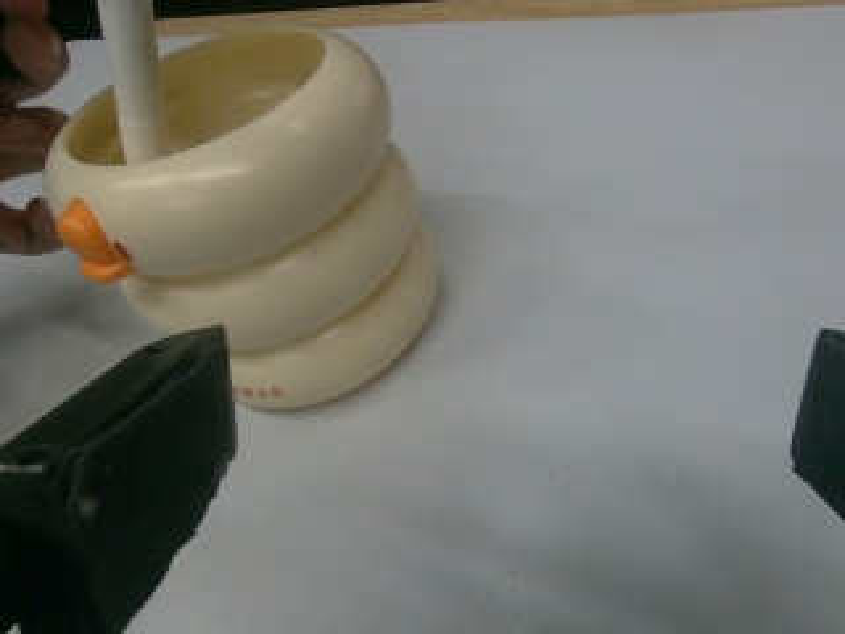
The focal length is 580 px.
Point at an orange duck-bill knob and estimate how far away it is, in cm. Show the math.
Position in the image: (93, 244)
Edge pixels: (64, 212), (115, 278)
Apparent span = √((115 - 64)² + (278 - 212)²) = 83 px
Physical span ≈ 2.0 cm
Distance = focal length · physical span / apparent span = 580 · 2.0 / 83 = 14.0 cm
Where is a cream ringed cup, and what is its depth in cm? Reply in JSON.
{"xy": [265, 223], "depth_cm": 14.6}
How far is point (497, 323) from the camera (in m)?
0.215
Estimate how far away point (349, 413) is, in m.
0.201
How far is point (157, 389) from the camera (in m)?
0.070
